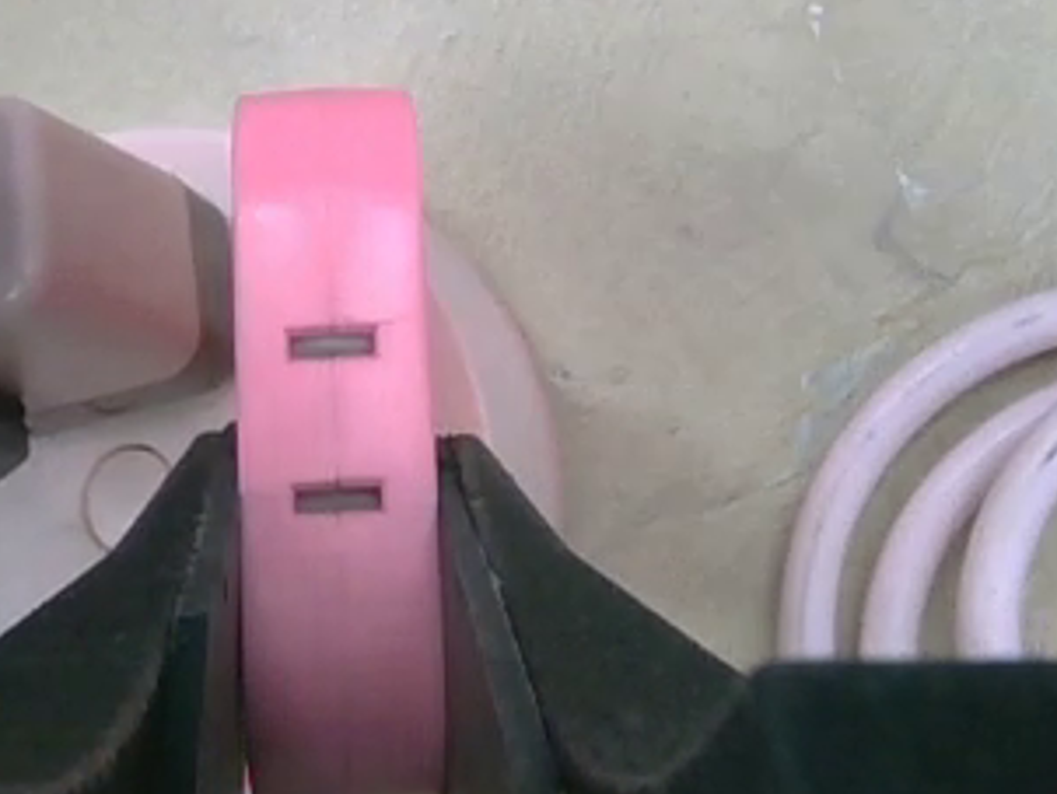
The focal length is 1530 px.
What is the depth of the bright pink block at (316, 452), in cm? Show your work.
Physical span ~ 1.6 cm
Edges: (241, 455), (437, 449)
Span in pixels = sqrt((437 - 241)**2 + (455 - 449)**2) = 196 px
Depth = focal length * physical span / span in pixels = 1530 * 1.6 / 196 = 12.5 cm
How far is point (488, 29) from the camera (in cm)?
22.4
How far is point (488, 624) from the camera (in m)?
0.093
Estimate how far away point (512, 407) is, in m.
0.208
